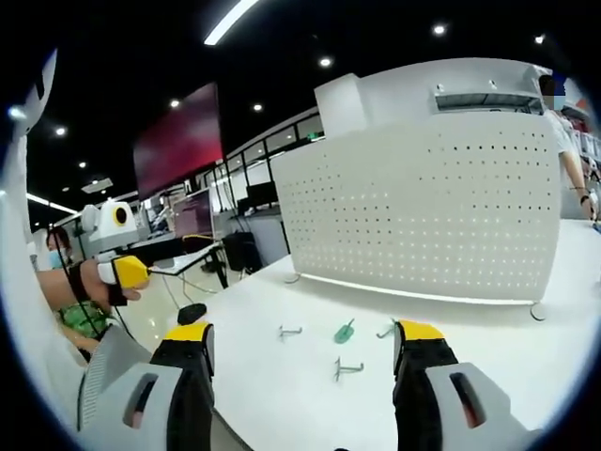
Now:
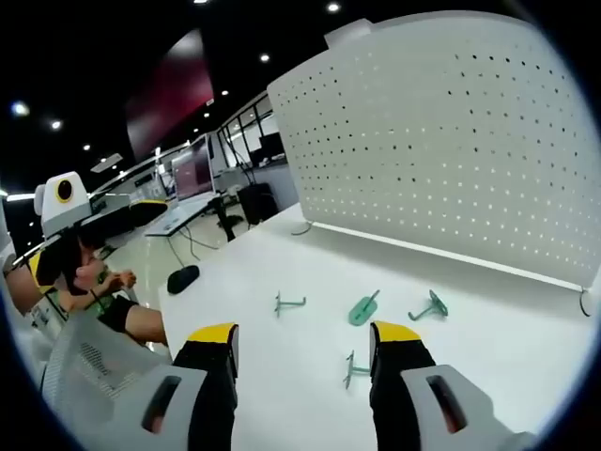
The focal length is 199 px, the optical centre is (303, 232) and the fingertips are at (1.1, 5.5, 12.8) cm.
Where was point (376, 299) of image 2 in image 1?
[352, 325]
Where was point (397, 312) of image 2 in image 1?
[368, 333]
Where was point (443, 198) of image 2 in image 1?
[415, 256]
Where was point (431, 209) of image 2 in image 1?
[403, 264]
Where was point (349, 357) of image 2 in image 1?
[337, 361]
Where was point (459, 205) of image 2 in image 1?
[429, 260]
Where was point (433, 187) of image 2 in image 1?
[404, 248]
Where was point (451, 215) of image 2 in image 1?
[421, 267]
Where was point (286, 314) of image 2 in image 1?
[288, 339]
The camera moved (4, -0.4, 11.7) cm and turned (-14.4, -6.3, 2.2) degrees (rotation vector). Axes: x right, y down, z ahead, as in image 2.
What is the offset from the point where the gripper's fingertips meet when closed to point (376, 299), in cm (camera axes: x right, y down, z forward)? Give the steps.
Match in image 1: (352, 325)
Lens distortion: too large to triangulate
Depth by eye: about 25.2 cm
Right of the camera: about 10.2 cm
Down from the camera: about 9.3 cm
From the fingertips = (right, down, depth) - fingertips = (10.2, 9.3, 25.2) - (1.1, 5.5, 12.8) = (9.1, 3.8, 12.4) cm
Between the fingers? no
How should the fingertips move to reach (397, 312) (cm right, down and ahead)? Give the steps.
Match in image 1: (368, 333)
Lens distortion: too large to triangulate
Depth by eye: about 22.0 cm
Right of the camera: about 12.1 cm
Down from the camera: about 10.3 cm
From the fingertips = (right, down, depth) - fingertips = (12.1, 10.3, 22.0) - (1.1, 5.5, 12.8) = (11.0, 4.8, 9.2) cm
Between the fingers? no
